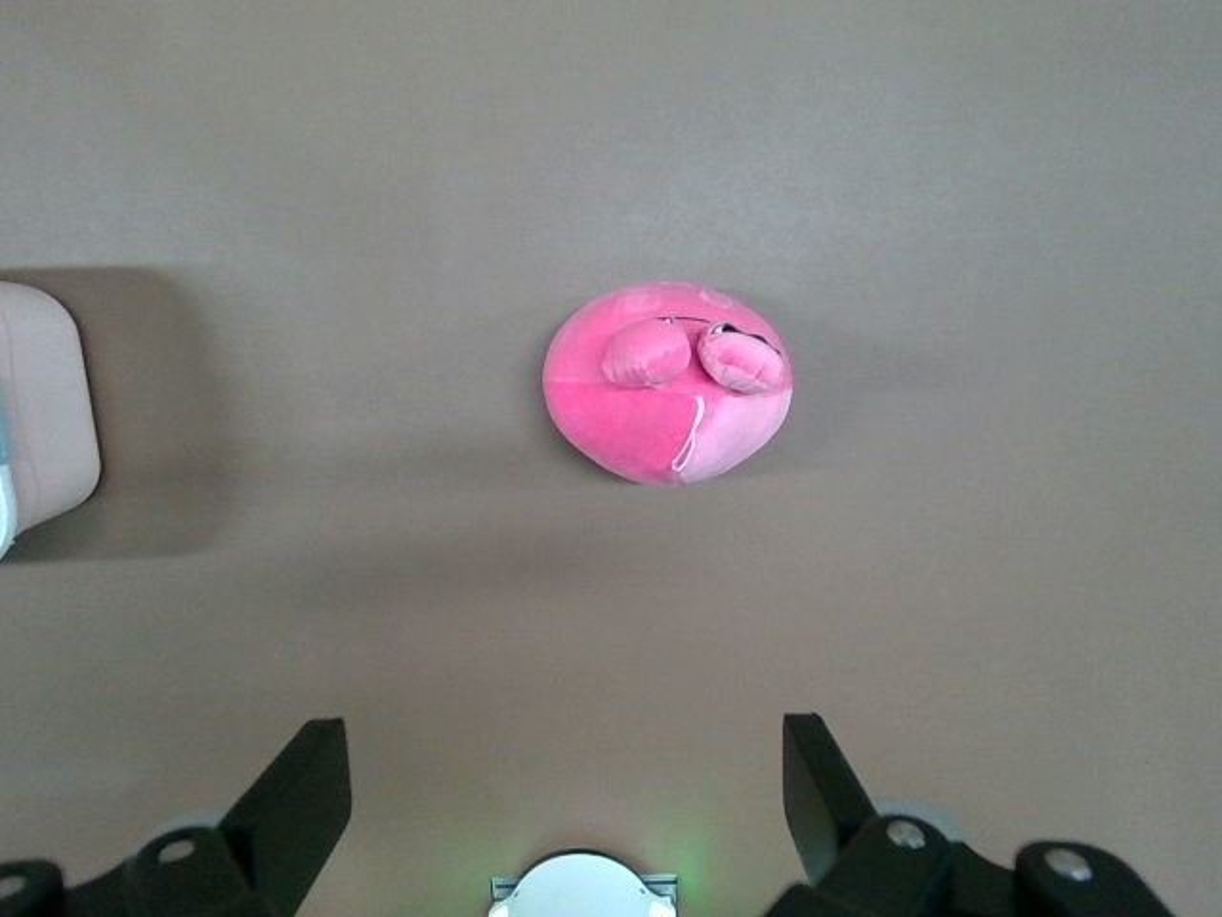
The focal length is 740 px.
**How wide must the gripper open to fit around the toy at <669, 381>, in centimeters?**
18.2 centimeters.

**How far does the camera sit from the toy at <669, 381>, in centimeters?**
48.3 centimeters.

